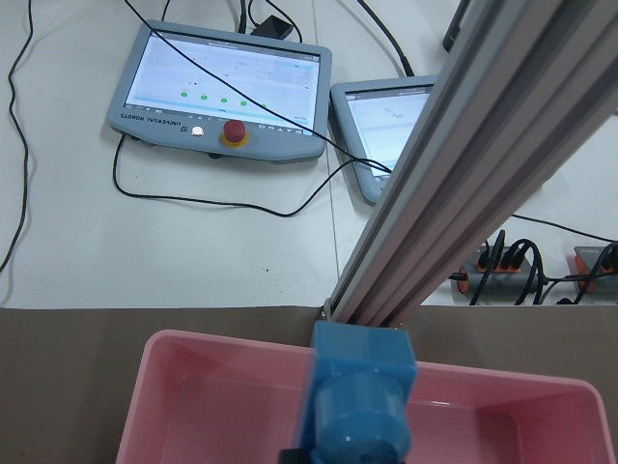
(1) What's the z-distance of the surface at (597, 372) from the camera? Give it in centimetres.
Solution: 44 centimetres
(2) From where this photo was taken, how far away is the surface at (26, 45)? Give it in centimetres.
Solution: 68 centimetres
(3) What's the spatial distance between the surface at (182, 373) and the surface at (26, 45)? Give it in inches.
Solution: 24 inches
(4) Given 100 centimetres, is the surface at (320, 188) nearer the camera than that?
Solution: yes
